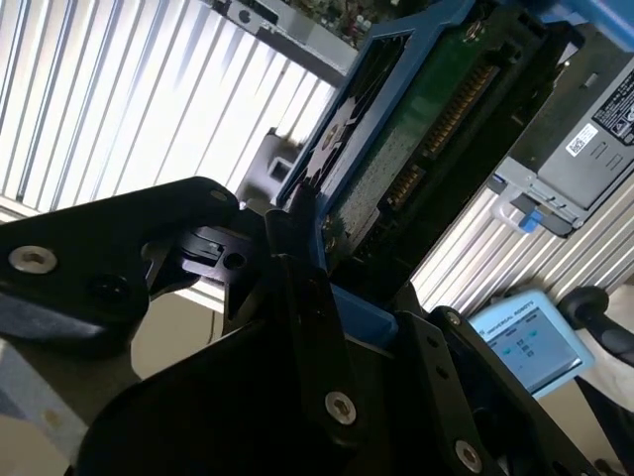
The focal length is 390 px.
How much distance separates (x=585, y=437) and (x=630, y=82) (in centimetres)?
241.4

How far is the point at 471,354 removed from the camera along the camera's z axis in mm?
110

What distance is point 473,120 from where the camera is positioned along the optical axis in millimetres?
105

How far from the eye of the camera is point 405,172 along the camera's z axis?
0.365 feet

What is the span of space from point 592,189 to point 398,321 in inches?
12.99

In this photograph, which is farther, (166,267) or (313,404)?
(166,267)

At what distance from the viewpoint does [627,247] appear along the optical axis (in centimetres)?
57.3

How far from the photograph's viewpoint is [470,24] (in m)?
0.11

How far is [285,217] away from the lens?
12.8cm

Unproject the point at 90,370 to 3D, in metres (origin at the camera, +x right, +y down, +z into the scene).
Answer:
(-0.037, 0.022, 0.063)

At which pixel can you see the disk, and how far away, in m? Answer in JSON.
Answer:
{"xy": [416, 149], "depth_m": 0.109}

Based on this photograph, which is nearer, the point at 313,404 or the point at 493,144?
the point at 313,404

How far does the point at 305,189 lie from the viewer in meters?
0.15

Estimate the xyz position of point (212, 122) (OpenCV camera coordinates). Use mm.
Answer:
(-124, -137, 471)

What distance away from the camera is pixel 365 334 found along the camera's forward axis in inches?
4.28

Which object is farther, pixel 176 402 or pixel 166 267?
pixel 166 267

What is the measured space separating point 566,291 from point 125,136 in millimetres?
660

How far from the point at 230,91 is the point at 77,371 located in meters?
0.44
